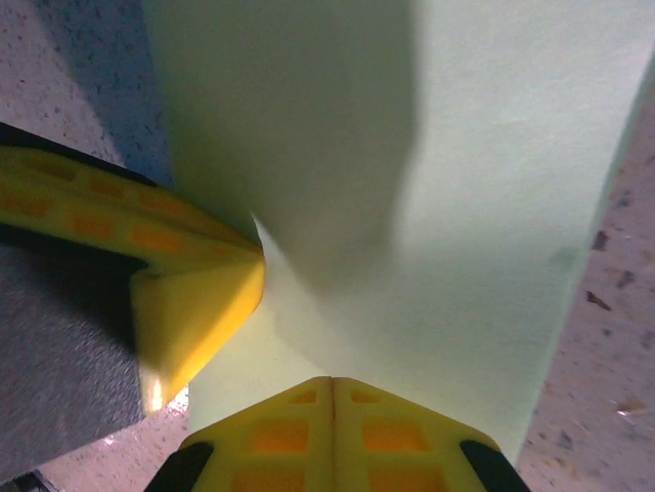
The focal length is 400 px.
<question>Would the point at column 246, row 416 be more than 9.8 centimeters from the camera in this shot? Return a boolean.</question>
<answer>false</answer>
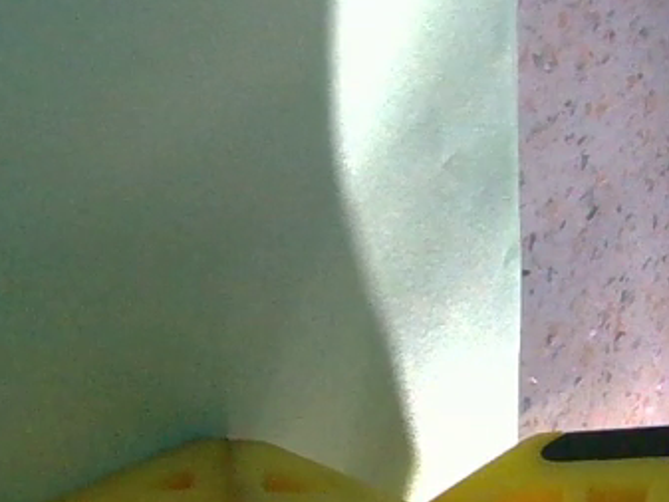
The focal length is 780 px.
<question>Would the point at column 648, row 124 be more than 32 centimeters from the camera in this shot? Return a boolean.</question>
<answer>false</answer>
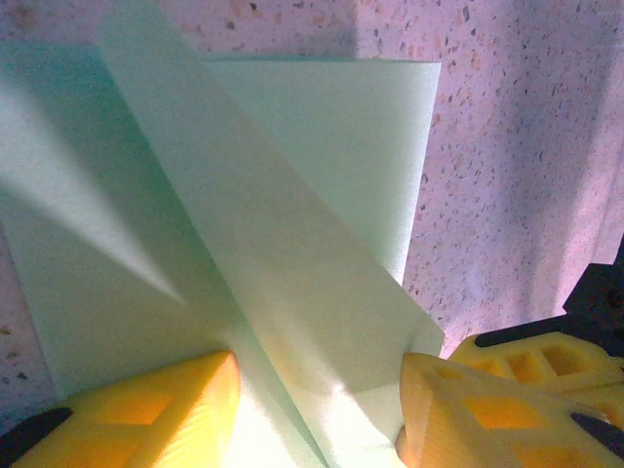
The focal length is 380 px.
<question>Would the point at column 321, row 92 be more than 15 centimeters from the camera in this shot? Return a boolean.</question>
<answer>false</answer>
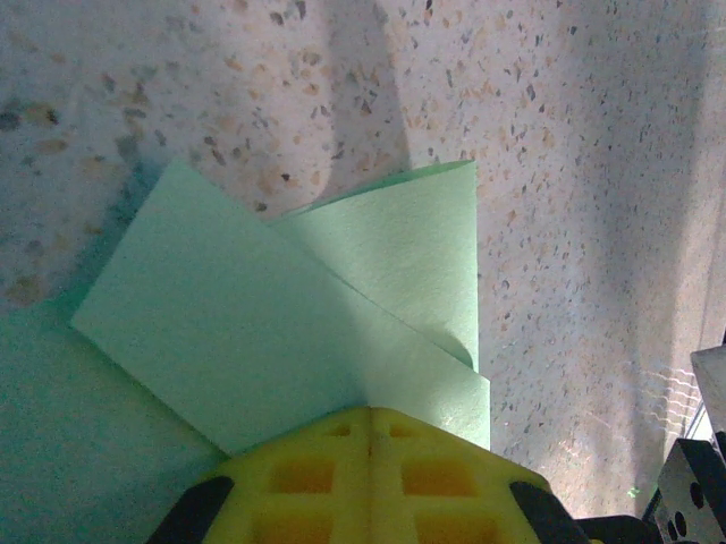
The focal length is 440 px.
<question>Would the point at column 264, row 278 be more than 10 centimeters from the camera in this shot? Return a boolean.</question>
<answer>false</answer>
